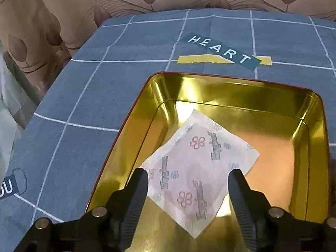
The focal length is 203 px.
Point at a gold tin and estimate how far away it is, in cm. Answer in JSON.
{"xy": [318, 127], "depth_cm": 15.7}
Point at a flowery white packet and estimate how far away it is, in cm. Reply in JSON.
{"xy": [201, 175], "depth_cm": 17.0}
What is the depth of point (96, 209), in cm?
7.5
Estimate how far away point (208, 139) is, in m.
0.191
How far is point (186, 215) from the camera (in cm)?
15.9
